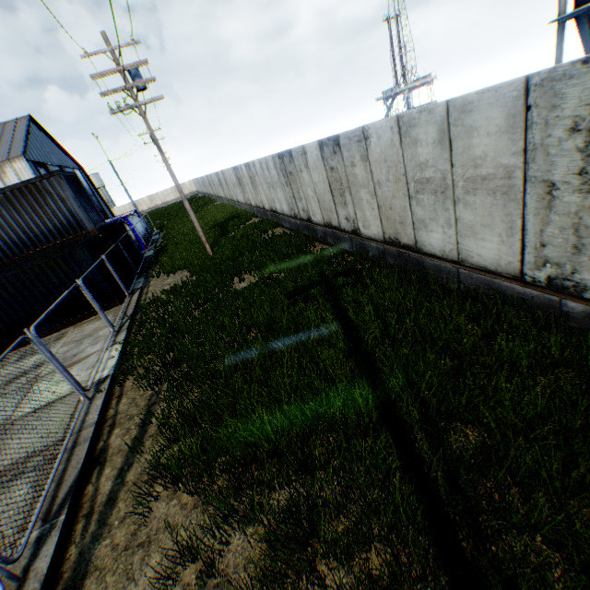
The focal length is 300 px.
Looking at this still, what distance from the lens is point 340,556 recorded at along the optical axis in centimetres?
302

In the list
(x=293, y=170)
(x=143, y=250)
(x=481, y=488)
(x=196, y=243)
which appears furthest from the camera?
(x=143, y=250)

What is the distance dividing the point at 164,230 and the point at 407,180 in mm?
32165

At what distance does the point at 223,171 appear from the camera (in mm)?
26891

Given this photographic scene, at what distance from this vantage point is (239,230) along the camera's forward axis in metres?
18.2

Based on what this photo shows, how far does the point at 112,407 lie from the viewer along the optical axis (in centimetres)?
705

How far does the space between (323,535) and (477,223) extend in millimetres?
5258

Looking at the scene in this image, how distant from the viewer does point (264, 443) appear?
4.37 meters

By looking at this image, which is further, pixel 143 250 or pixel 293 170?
pixel 143 250

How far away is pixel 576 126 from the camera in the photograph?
3.43 metres

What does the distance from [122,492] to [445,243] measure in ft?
24.5

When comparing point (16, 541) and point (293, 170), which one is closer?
point (16, 541)

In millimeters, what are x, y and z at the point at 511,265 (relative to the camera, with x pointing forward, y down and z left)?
(4957, -503, -3633)

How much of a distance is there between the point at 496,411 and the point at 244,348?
16.2 feet

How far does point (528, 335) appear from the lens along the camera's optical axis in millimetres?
4332

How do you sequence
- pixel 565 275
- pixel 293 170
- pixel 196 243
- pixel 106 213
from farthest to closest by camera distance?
pixel 106 213 → pixel 196 243 → pixel 293 170 → pixel 565 275

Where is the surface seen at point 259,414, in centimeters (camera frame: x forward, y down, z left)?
(487, 197, 59)

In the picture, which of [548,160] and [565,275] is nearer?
[548,160]

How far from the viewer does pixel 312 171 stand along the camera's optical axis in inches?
402

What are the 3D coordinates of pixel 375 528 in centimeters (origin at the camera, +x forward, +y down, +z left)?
(337, 267, -92)

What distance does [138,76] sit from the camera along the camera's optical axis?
41.4 feet

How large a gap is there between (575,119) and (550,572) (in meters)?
4.70

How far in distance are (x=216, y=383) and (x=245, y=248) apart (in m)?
9.63
